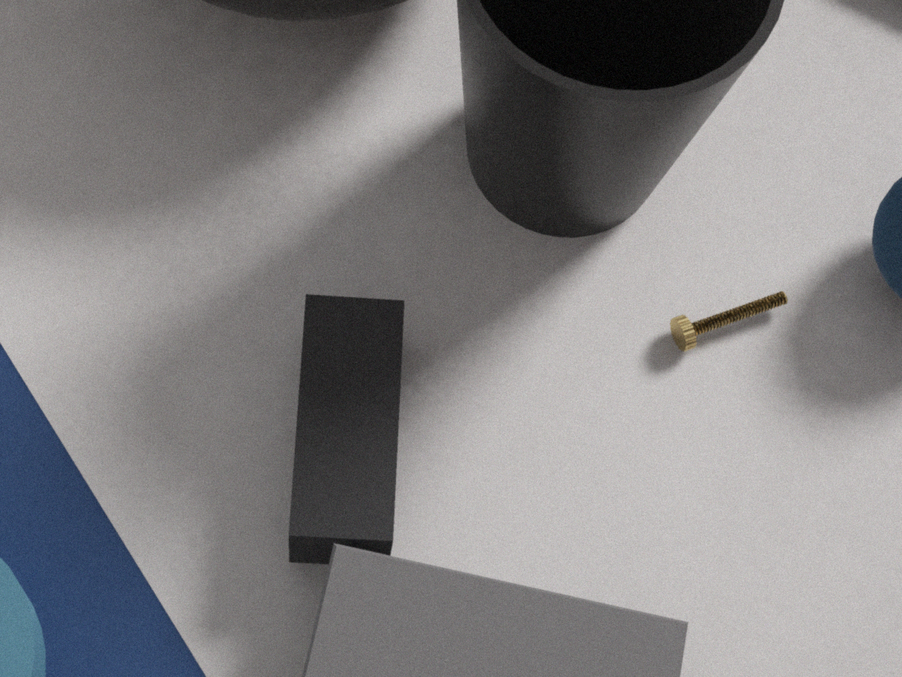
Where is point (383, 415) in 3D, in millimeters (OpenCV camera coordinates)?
(-17, 19, 423)

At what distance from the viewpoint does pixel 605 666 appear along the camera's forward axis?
400 mm

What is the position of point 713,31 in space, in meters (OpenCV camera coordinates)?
(0.067, -0.078, 0.436)

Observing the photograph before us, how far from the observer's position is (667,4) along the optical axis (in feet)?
1.48

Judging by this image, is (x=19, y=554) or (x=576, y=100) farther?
(x=19, y=554)

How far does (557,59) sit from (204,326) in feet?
0.42

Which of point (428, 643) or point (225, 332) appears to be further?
point (225, 332)

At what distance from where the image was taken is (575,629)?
0.40 metres

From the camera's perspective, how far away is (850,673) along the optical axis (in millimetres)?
433

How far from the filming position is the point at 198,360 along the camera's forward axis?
0.45m

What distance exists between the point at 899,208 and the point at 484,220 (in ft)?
0.37

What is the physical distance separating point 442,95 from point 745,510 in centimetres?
14.5

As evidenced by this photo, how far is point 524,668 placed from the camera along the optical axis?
0.40 m

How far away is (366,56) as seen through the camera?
0.49 metres

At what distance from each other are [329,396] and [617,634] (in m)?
0.09

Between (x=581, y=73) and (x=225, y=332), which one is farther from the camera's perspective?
(x=581, y=73)

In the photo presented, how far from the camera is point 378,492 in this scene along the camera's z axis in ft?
1.36
